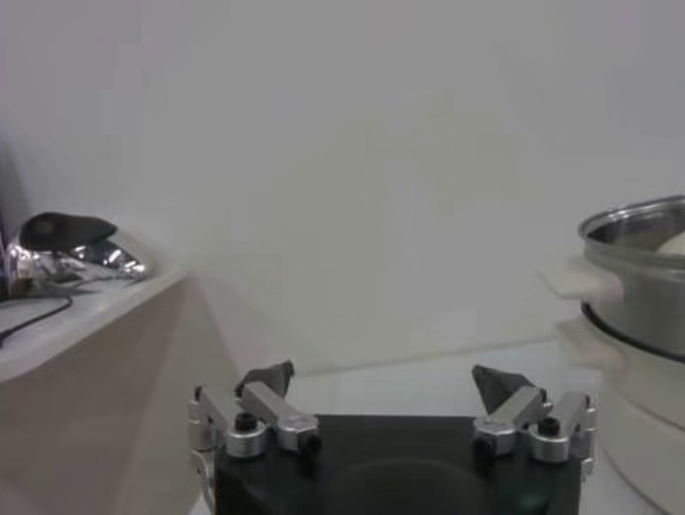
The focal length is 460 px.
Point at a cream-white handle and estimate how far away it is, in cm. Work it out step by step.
Position in the image: (578, 281)
Edges: (541, 272), (623, 285)
Size in the image = sqrt((623 - 541)**2 + (285 - 272)**2) = 83 px
Physical size ~ 6.5 cm
Distance = focal length * physical size / size in the image = 460 * 6.5 / 83 = 36.0 cm
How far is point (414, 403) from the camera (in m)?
0.602
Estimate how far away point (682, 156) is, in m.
0.644
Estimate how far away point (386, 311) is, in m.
0.714
